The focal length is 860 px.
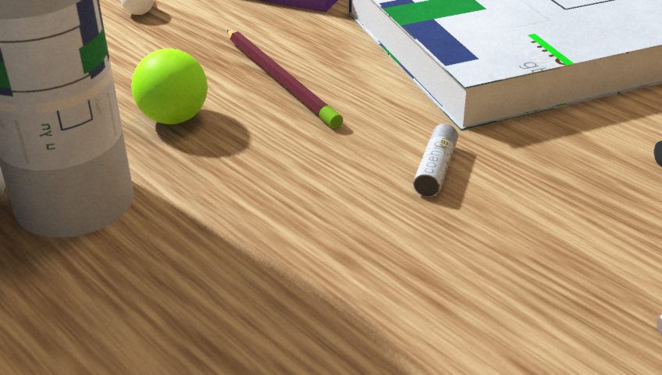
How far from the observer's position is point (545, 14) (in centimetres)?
54.7

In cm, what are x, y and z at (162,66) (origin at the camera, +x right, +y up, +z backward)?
(-9.2, 6.6, -47.1)

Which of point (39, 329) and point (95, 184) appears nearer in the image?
point (39, 329)

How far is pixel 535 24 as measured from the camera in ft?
1.755

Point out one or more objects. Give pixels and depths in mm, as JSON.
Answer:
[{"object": "pencil", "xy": [287, 80], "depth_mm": 523}, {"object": "ball", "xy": [169, 86], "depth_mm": 470}]

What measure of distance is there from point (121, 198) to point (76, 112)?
0.059 meters

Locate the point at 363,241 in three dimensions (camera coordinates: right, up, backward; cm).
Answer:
(1.6, -2.6, -41.1)

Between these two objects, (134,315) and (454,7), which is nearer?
(134,315)

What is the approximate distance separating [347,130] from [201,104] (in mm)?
85

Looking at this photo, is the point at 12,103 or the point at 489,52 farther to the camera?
the point at 489,52

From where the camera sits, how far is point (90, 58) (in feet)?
1.237

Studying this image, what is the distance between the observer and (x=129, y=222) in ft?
1.395

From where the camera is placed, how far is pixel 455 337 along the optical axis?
0.360 metres

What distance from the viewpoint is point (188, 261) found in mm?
401

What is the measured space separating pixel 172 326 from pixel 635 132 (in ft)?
0.931

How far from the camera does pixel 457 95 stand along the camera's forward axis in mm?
489

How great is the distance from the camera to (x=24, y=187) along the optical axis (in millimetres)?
401

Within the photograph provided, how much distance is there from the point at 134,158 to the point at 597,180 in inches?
9.79
